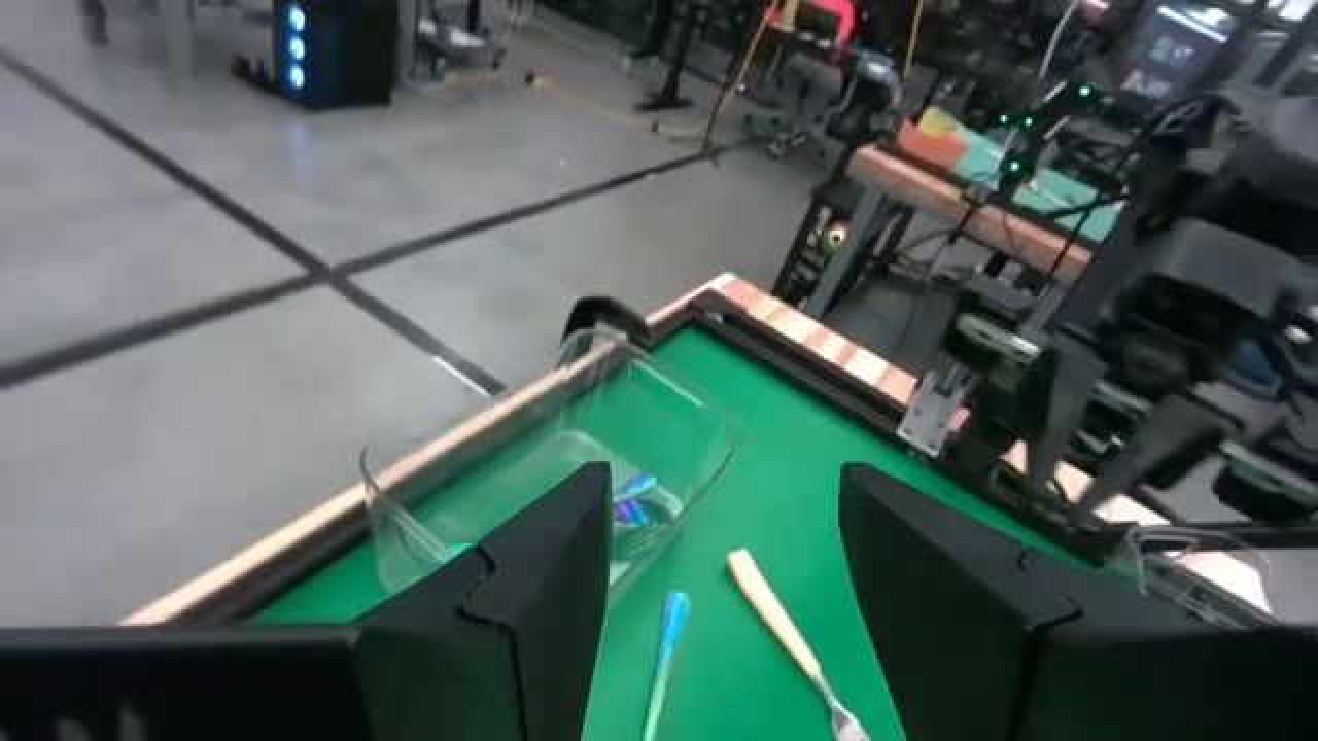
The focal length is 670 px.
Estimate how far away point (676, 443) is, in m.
0.582
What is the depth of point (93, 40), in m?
2.850
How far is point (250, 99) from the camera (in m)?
2.915
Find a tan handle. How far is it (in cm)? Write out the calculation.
Pixel: (744, 567)
Edges: (733, 552), (815, 681)
Size in the image = √((815 − 733)² + (681 − 552)²) = 153 px
Physical size ≈ 11.2 cm
Distance = focal length × physical size / size in the image = 670 × 11.2 / 153 = 49.0 cm
